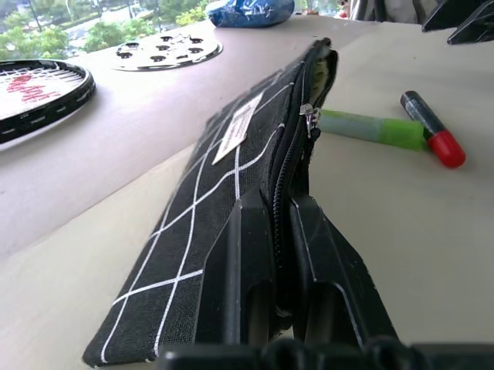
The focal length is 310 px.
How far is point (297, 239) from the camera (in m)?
0.070
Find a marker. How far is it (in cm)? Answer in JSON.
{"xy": [440, 139], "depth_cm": 23.4}
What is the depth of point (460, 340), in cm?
12.5
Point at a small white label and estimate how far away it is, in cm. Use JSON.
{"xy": [235, 134], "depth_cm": 16.6}
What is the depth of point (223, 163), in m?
0.156
